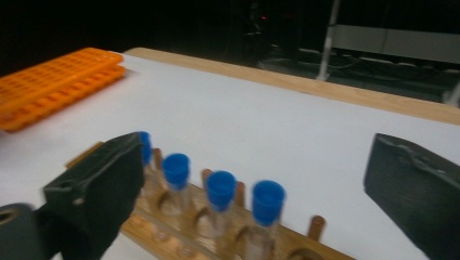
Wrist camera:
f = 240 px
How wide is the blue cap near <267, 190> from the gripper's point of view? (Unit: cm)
1.3
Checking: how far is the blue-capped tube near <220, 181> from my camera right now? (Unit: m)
0.127
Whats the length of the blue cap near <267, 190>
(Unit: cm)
2.1
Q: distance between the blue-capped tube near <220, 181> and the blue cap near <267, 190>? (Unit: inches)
1.0
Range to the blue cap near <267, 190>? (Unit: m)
0.117
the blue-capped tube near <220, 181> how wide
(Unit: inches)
0.5
